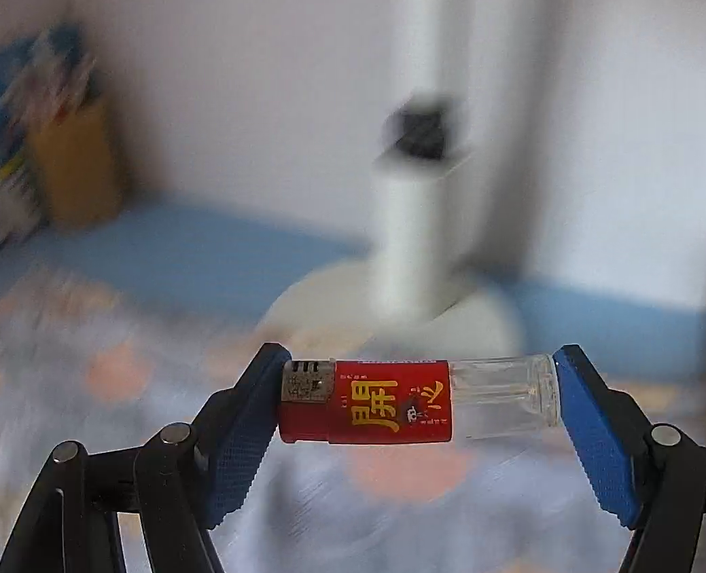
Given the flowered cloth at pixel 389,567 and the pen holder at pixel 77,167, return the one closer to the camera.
flowered cloth
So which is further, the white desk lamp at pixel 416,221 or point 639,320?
point 639,320
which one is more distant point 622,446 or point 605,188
point 605,188
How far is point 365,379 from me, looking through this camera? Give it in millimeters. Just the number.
103
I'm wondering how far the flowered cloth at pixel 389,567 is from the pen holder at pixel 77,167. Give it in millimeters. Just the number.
439
